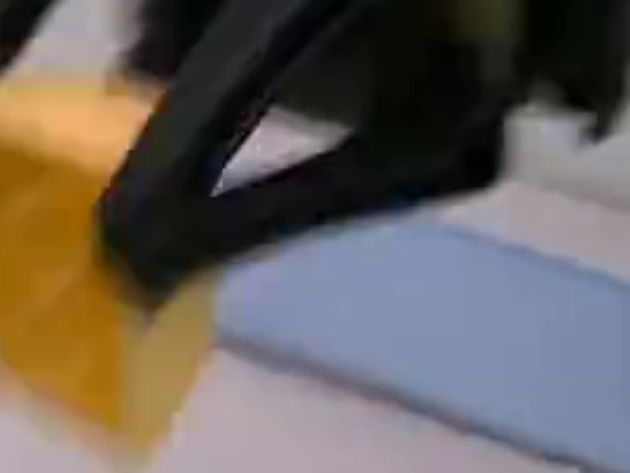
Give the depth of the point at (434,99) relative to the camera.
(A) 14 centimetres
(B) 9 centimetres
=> A
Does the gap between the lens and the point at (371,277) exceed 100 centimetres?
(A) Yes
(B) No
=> B
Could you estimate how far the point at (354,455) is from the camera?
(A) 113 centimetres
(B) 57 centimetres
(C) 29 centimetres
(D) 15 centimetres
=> B
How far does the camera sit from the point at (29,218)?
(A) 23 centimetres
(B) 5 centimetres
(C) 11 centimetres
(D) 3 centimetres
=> C
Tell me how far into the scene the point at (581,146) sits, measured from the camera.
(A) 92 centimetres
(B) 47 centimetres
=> A
